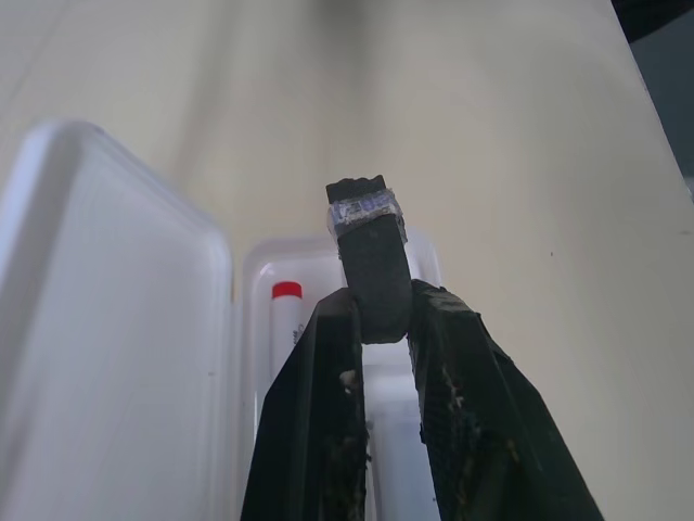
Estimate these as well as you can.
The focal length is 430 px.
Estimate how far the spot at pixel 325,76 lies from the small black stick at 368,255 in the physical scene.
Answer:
The estimated distance from the spot at pixel 325,76 to the small black stick at 368,255 is 23.1cm.
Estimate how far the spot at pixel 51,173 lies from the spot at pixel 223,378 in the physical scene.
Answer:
The estimated distance from the spot at pixel 51,173 to the spot at pixel 223,378 is 11.1cm.
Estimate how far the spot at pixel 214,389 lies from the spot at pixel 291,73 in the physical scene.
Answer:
The estimated distance from the spot at pixel 214,389 to the spot at pixel 291,73 is 20.9cm.
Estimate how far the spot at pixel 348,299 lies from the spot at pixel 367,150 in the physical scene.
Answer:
The estimated distance from the spot at pixel 348,299 to the spot at pixel 367,150 is 17.7cm.
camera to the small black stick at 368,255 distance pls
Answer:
The z-distance from the camera to the small black stick at 368,255 is 8.9cm.
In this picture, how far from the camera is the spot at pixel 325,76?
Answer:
The picture puts the spot at pixel 325,76 at a depth of 28.4cm.
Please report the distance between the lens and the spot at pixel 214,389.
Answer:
The camera's distance to the spot at pixel 214,389 comes out to 18.9cm.
